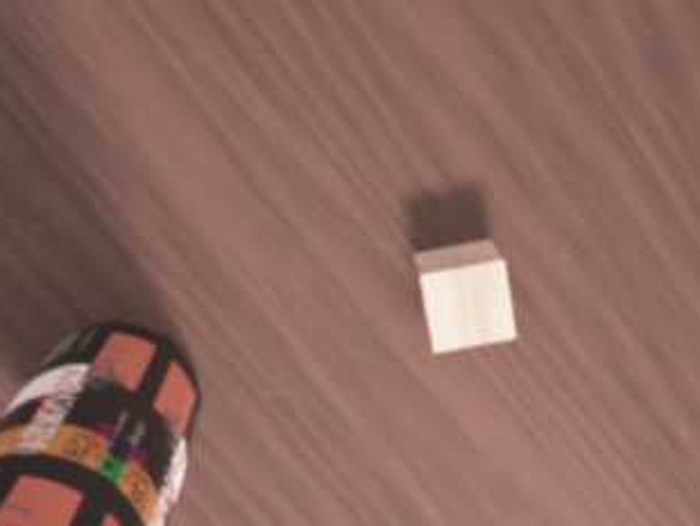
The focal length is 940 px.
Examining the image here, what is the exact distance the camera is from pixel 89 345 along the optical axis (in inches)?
10.79

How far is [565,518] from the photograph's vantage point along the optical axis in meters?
0.324

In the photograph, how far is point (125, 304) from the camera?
0.300 metres

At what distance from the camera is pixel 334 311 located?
0.990 ft

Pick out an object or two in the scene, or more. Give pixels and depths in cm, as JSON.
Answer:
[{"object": "block", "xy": [465, 295], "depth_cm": 27.6}]

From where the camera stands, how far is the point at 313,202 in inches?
11.50

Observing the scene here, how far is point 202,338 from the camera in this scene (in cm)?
30.3

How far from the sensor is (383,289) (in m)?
0.300
